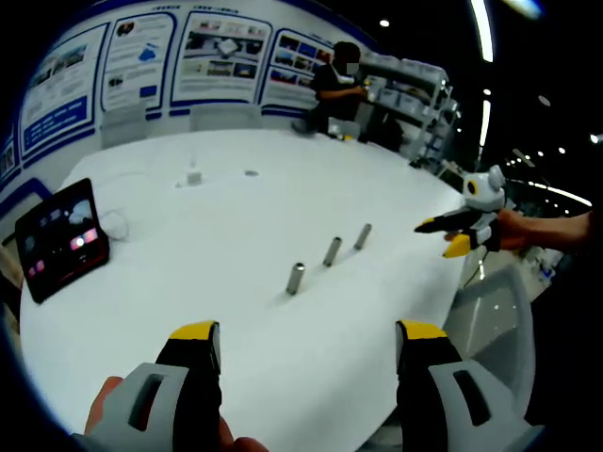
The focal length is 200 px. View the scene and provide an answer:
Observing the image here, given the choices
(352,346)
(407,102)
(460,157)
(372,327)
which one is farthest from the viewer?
(460,157)

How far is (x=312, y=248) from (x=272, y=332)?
18.0cm

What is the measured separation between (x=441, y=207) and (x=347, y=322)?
0.842 metres

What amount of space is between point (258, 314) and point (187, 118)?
84.42 inches

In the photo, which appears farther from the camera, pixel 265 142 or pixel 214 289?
pixel 265 142

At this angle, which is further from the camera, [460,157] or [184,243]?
[460,157]

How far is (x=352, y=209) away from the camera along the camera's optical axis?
522 millimetres

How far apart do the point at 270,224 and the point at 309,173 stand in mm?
322

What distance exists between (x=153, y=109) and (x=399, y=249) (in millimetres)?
2211

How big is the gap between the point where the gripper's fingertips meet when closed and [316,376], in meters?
0.135

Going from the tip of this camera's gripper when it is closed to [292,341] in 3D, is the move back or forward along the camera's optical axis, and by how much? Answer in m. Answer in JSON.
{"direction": "forward", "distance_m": 0.105}

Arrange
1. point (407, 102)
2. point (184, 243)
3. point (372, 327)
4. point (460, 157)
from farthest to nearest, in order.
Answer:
point (460, 157) → point (407, 102) → point (184, 243) → point (372, 327)

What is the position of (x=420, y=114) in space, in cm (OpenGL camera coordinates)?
(152.3, 152.3, -197.6)

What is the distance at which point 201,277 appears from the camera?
10.08 inches

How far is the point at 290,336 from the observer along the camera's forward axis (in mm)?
226

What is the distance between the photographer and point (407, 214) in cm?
60.0

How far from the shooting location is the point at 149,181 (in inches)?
15.91

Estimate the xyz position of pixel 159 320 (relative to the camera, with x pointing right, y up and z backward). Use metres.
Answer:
(-0.183, -0.114, -0.185)

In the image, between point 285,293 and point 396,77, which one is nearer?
point 285,293

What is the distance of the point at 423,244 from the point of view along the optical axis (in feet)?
1.572

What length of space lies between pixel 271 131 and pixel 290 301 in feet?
3.500

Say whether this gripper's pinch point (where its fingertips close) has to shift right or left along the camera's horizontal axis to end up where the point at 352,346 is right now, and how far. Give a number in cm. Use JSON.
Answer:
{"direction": "right", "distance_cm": 6.1}

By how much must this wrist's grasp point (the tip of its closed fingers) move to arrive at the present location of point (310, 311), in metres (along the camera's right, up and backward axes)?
(0.005, -0.054, -0.147)

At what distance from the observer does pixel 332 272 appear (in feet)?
1.079

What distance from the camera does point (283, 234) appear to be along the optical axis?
37.6cm

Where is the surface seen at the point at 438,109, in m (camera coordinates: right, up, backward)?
(1.960, 1.767, -2.037)

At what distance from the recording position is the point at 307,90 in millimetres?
2208
